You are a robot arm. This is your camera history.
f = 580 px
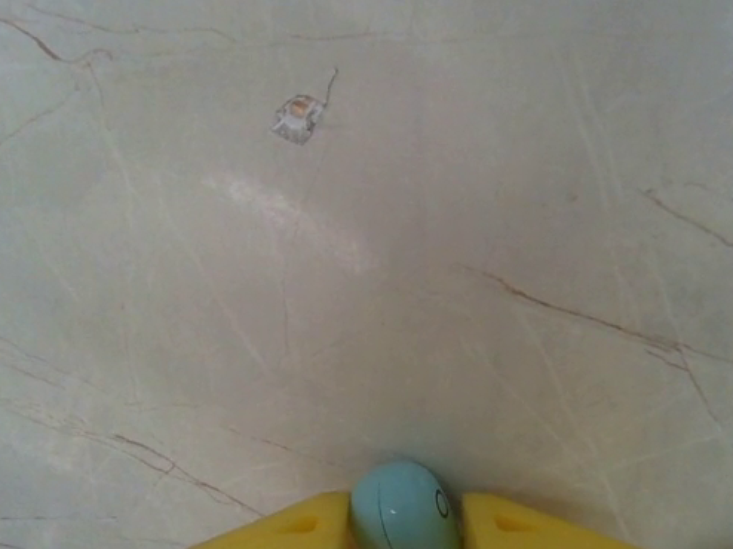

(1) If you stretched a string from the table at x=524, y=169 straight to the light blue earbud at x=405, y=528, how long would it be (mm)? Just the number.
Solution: 52
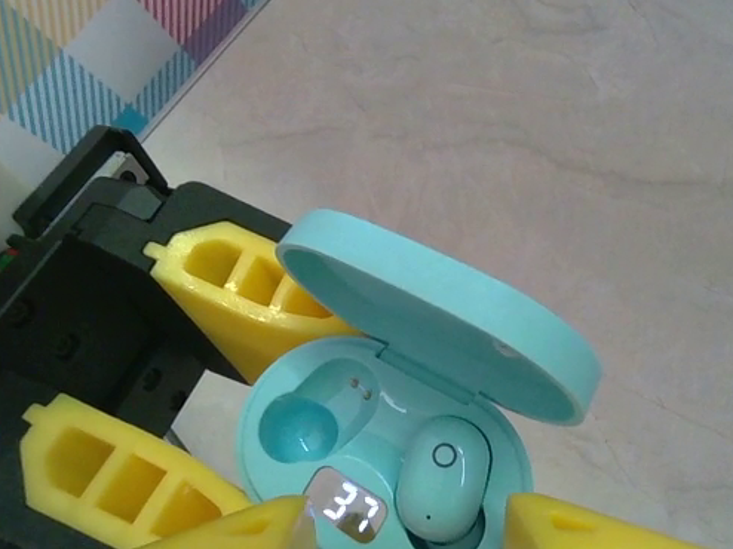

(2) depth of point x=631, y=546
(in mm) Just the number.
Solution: 67
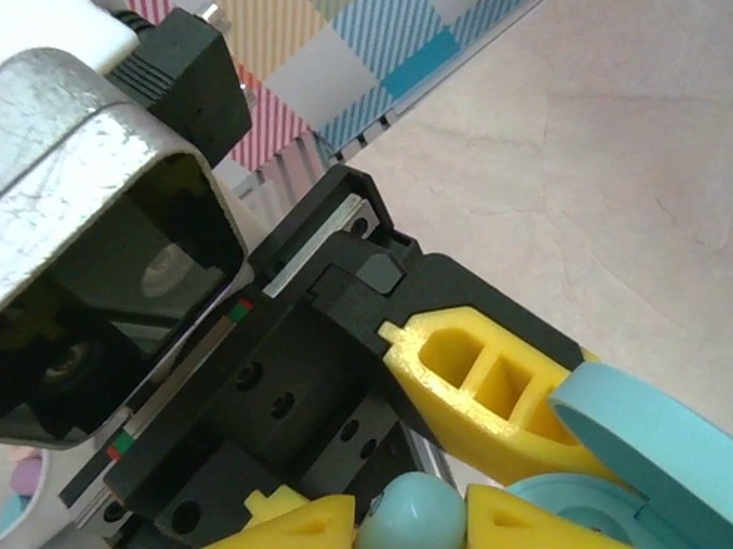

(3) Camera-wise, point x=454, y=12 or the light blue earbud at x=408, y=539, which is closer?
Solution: light blue earbud at x=408, y=539
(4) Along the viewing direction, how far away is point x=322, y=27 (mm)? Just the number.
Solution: 562
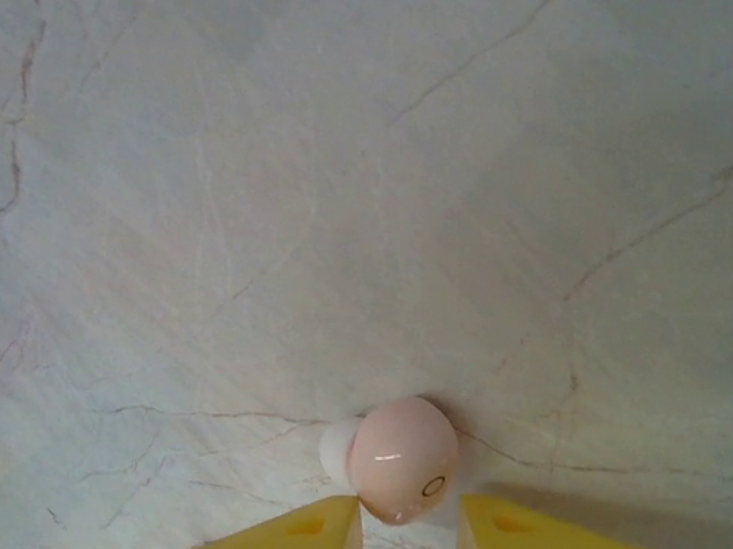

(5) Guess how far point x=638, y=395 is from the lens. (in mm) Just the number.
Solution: 70
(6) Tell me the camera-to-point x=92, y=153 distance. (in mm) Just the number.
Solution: 98
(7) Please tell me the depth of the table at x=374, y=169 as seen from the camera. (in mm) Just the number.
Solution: 73
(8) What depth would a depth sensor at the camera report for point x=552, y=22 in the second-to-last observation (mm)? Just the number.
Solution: 500
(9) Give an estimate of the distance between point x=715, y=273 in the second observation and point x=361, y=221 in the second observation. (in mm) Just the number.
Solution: 344
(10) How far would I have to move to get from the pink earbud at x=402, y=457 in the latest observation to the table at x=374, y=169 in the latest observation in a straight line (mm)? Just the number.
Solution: 40
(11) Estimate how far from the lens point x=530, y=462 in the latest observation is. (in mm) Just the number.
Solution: 84
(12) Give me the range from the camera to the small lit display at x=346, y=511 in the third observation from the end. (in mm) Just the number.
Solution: 102
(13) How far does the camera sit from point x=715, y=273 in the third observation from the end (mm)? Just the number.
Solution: 354
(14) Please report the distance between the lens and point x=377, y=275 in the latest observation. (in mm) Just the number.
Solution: 81
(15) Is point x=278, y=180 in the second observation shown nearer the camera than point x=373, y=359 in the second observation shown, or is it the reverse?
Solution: point x=373, y=359 in the second observation shown
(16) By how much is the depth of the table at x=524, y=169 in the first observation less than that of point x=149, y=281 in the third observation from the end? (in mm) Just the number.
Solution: 61
